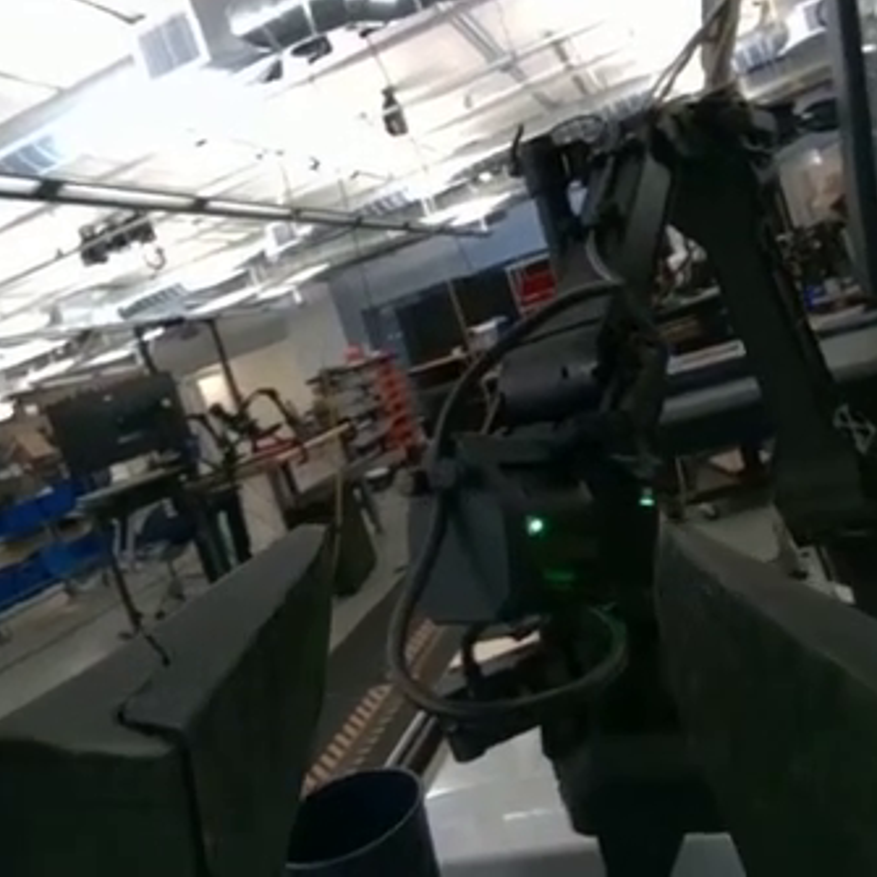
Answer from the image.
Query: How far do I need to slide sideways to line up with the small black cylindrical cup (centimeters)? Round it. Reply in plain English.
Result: With respect to the gripper tips, the lateral displacement of the small black cylindrical cup is 5 cm left.
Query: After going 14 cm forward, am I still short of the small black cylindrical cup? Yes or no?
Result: yes
